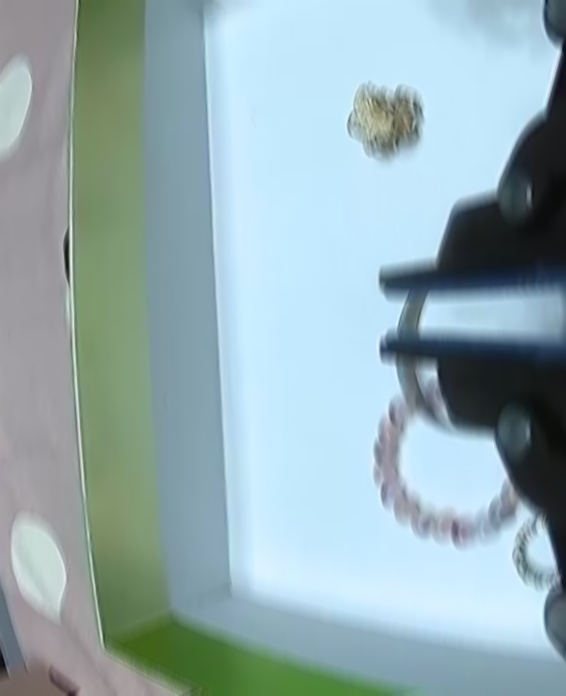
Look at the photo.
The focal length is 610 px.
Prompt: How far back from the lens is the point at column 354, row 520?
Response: 21.7 cm

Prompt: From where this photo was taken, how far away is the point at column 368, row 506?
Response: 21.3 cm

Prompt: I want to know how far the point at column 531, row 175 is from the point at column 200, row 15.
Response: 23.0 cm

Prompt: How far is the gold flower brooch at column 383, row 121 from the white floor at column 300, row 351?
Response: 9.0 cm

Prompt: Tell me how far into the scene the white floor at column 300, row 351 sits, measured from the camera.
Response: 23.0 cm

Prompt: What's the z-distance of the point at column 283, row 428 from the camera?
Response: 23.5 cm

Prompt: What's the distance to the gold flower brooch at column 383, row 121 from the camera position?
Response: 19.4 cm

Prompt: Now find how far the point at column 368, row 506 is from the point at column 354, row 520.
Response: 0.9 cm

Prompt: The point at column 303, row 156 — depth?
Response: 22.6 cm

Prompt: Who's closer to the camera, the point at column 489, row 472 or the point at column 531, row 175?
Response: the point at column 531, row 175

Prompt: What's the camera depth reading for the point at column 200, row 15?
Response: 25.1 cm

